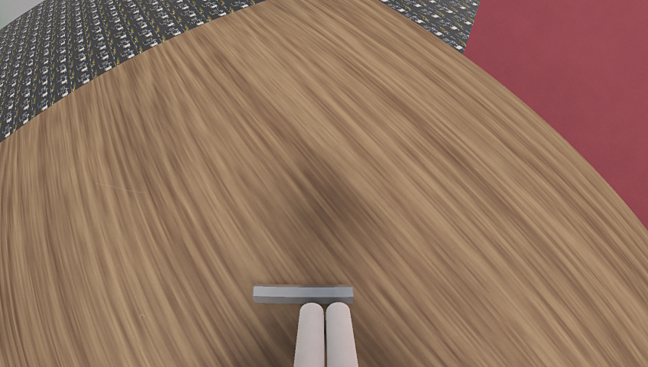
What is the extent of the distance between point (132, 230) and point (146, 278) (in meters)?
0.027

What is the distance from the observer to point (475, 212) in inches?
6.03

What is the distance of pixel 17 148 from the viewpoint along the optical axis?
0.577ft

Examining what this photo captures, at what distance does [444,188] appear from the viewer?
0.526 ft

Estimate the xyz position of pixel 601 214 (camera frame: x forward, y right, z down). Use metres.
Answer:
(0.151, 0.164, 0.018)

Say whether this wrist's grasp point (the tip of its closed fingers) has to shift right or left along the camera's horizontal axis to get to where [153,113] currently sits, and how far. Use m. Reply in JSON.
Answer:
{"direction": "left", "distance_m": 0.106}

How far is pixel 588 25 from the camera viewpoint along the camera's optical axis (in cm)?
33.7

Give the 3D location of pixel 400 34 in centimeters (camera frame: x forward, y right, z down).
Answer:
(23.2, 5.8, -11.2)

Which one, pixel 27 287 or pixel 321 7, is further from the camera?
pixel 321 7

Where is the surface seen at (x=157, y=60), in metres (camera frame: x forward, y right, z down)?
(0.218, -0.123, -0.092)

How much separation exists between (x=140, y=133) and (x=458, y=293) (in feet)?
0.625

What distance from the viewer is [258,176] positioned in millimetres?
163

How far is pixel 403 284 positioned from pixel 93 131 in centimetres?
20.3

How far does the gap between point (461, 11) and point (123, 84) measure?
7.880 feet

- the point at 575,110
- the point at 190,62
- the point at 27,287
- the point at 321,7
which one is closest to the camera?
the point at 27,287

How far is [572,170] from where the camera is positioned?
168 millimetres

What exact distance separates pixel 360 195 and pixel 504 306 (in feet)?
0.280

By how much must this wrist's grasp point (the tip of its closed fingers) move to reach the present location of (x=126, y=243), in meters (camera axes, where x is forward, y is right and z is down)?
(0.022, -0.096, -0.024)

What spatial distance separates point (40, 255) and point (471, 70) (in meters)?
0.295

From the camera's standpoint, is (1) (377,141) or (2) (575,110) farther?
(2) (575,110)

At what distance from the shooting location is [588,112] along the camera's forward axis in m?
0.409

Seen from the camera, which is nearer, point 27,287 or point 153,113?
point 27,287

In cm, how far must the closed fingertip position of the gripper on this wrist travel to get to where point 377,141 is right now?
9.7

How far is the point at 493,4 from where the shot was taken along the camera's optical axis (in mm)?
460

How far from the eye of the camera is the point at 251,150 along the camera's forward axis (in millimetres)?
172

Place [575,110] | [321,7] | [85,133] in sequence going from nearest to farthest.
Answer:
[85,133] → [321,7] → [575,110]
